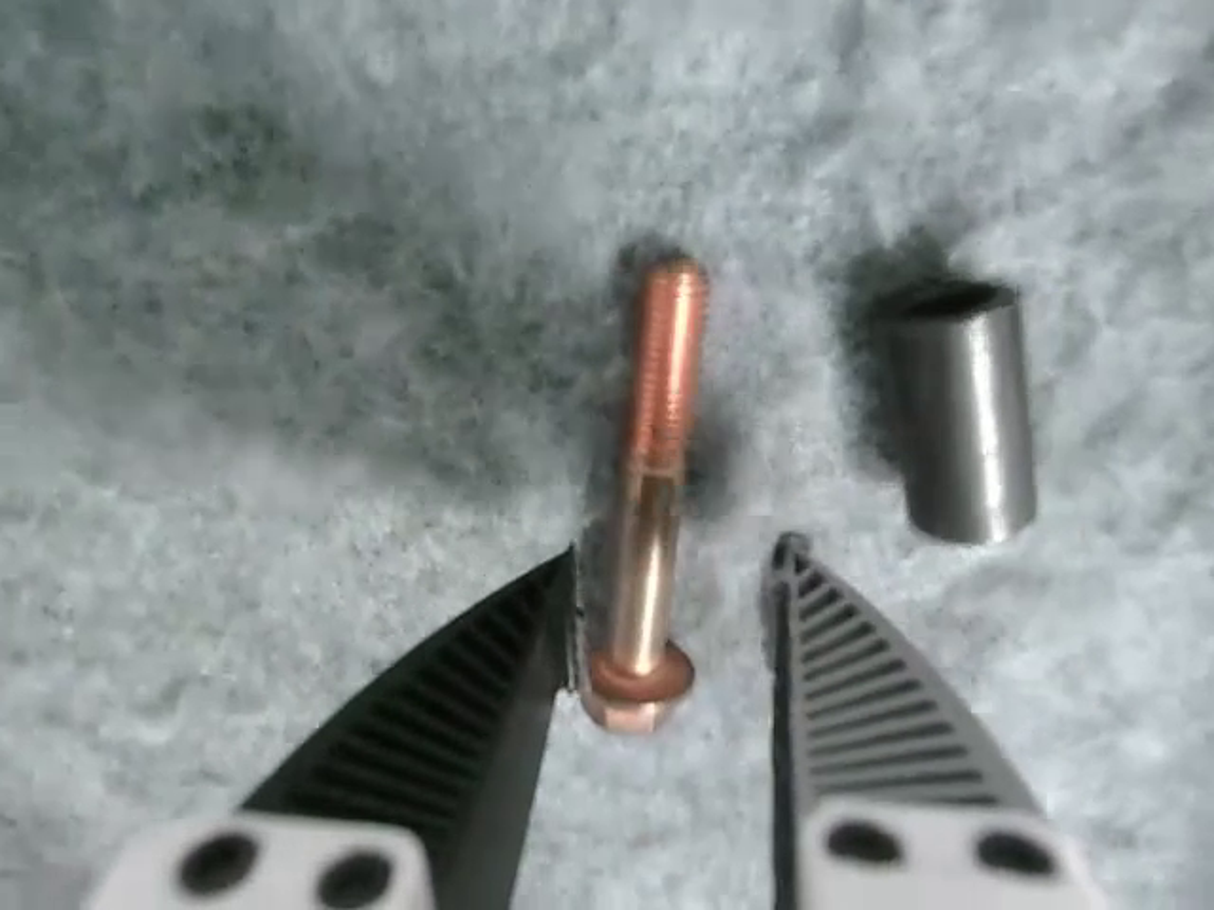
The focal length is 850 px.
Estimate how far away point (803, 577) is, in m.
0.117
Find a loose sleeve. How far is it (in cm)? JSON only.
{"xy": [962, 406], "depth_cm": 11.2}
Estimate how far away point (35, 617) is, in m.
0.148
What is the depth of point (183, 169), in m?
0.117
